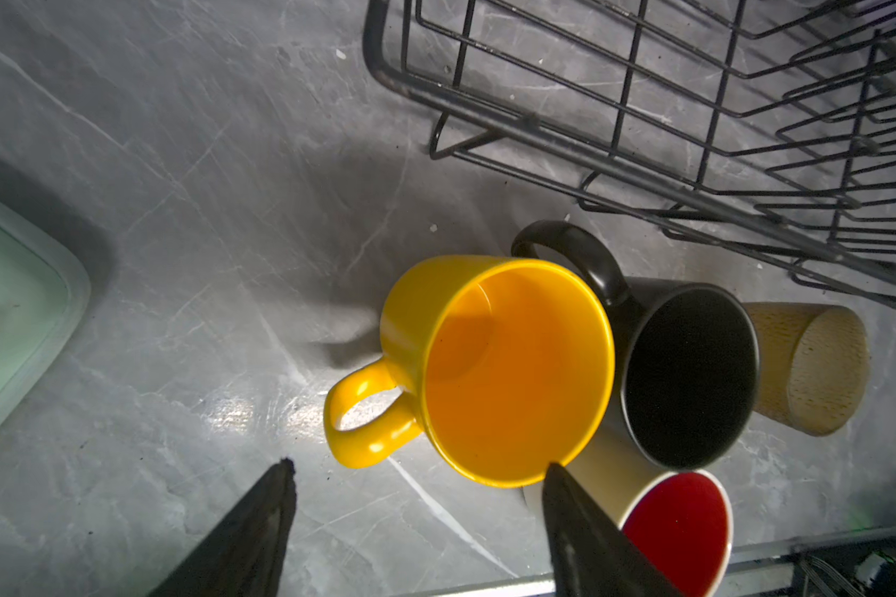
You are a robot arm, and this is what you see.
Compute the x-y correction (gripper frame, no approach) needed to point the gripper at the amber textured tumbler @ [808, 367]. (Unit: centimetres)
right by 26.5 cm, down by 6.8 cm
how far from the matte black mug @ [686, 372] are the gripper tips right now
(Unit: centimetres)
17.6 cm
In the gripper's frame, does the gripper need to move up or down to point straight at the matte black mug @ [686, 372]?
down
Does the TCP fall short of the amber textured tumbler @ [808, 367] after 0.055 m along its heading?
yes
